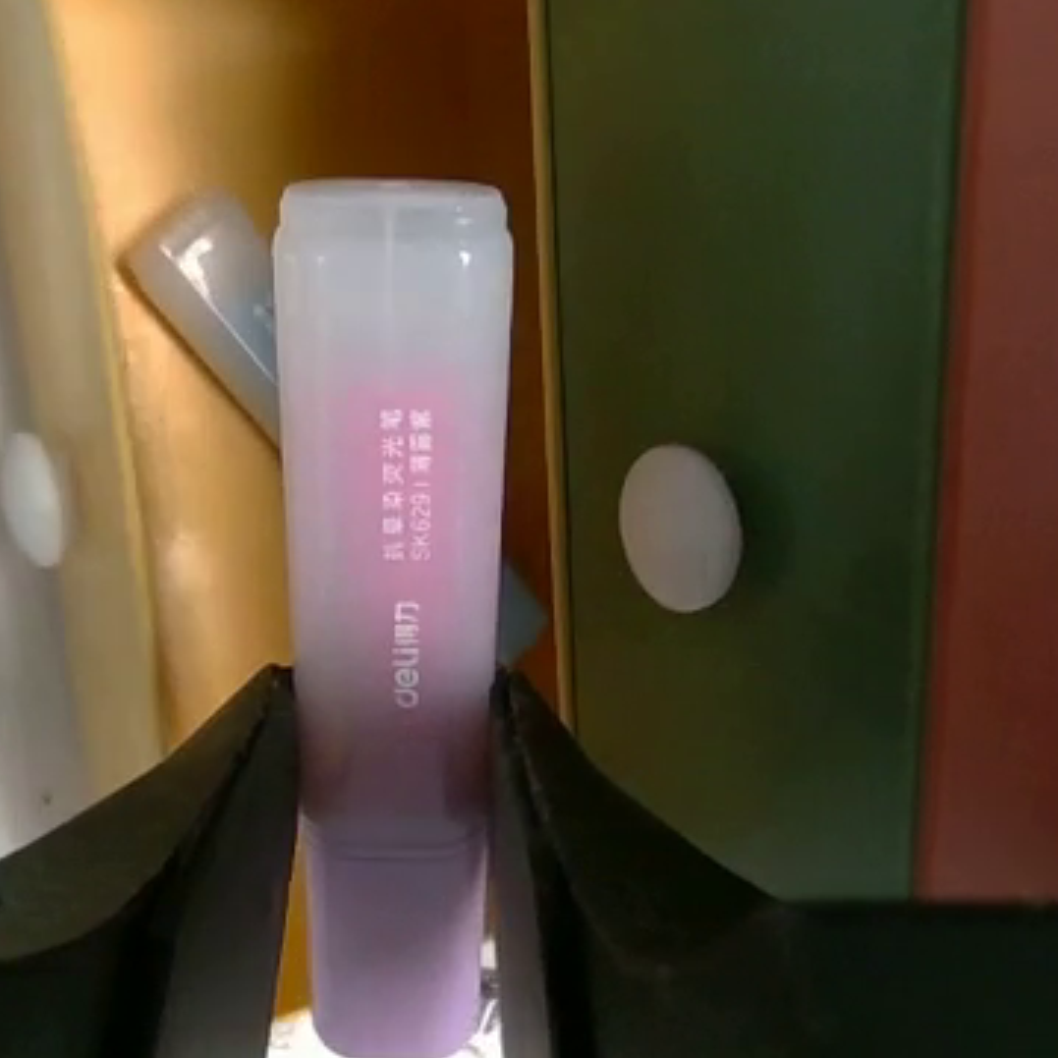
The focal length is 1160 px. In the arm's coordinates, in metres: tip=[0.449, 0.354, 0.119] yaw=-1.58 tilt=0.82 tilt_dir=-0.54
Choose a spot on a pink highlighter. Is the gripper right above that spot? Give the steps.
Pink highlighter: pixel (393, 269)
Going straight down, the gripper lands at: (394, 696)
Offset right in the image ~ -0.011 m
Offset up in the image ~ 0.052 m
Image right, in the arm's axes = (cos(yaw), sin(yaw)) = (cos(-1.58), sin(-1.58)) = (-0.009, -1.000)
Image up, in the arm's axes = (-sin(yaw), cos(yaw)) = (1.000, -0.009)
Move = offset right * image right + offset up * image up = -0.011 * (-0.009, -1.000) + 0.052 * (1.000, -0.009) = (0.052, 0.011) m
Target = tip + move = (0.449, 0.354) + (0.052, 0.011) = (0.501, 0.365) m
Distance to move = sqrt(0.052**2 + 0.011**2) = 0.053 m
Lined up (within 0.02 m)? 0.053 >= 0.02, so no
